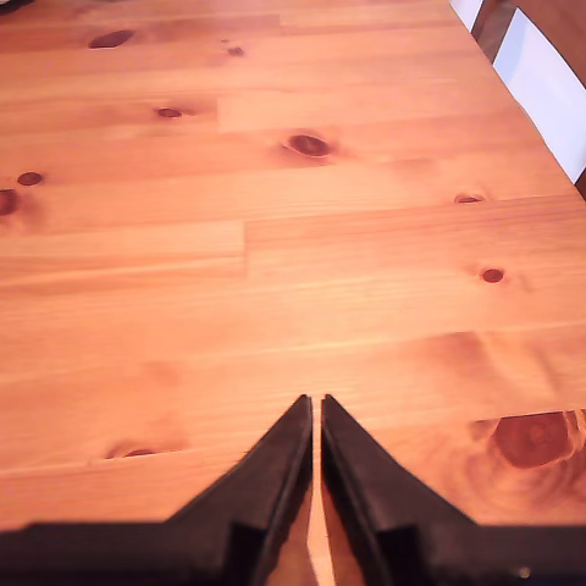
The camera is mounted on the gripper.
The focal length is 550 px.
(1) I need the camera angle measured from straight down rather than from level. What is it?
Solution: 42 deg.
